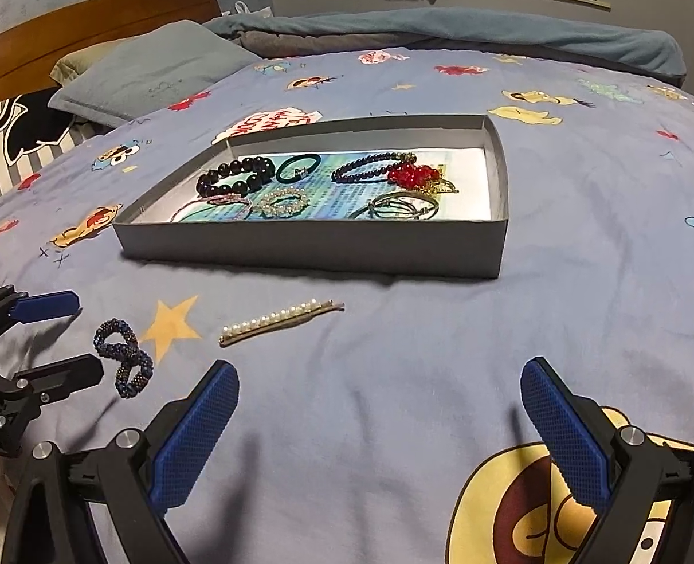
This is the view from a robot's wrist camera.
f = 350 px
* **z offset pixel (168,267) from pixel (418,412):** 4.2 inches
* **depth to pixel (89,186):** 17.3 inches
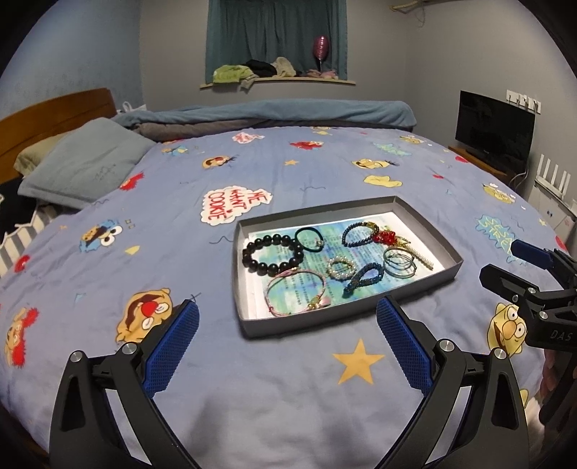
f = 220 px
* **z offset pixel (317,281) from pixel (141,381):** 9.0 inches
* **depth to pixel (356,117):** 42.5 inches
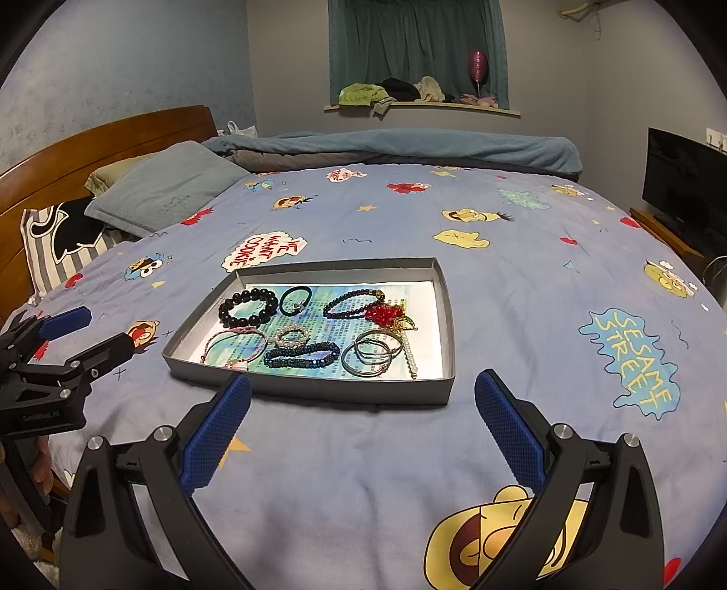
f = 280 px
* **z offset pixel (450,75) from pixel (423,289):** 64.5 inches
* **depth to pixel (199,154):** 39.9 inches
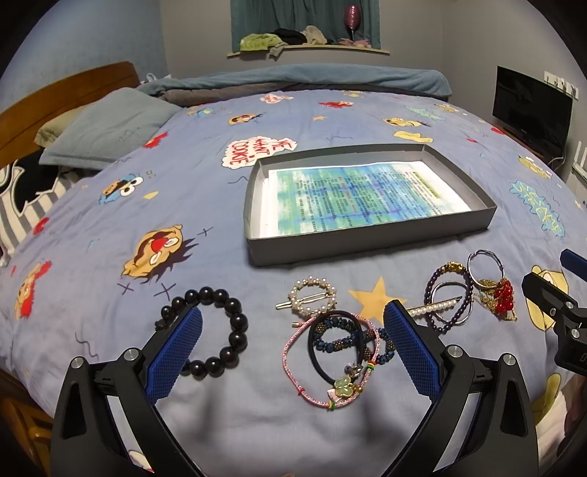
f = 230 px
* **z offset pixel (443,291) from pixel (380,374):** 1.4 inches
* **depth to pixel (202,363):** 5.8 inches
